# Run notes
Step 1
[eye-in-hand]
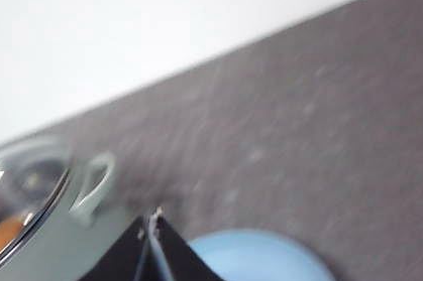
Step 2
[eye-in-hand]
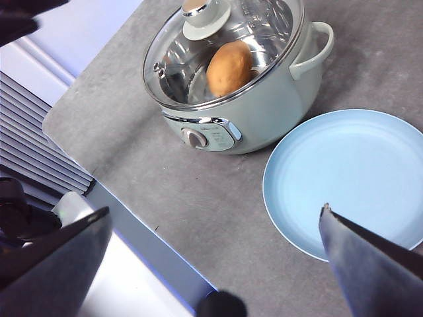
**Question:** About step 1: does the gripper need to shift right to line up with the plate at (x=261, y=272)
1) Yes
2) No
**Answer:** 1

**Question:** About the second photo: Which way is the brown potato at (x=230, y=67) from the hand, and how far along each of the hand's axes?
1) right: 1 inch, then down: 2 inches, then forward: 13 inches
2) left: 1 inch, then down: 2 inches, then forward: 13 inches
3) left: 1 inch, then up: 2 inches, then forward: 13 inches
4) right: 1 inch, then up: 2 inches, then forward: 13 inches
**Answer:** 4

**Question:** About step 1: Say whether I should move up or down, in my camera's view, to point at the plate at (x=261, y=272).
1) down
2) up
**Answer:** 1

